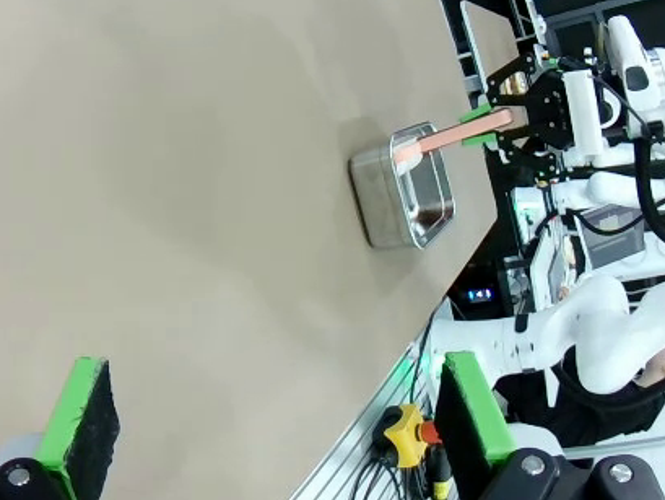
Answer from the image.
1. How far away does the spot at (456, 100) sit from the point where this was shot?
Roughly 109 cm
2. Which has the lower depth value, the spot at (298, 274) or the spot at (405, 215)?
The spot at (298, 274)
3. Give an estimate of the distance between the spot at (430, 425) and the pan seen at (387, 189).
Roughly 46 cm
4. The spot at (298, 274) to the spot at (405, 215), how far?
Roughly 15 cm
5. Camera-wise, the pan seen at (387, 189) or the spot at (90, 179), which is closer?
The spot at (90, 179)
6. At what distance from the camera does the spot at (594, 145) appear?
Roughly 50 cm
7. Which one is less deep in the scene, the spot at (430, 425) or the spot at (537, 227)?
The spot at (430, 425)
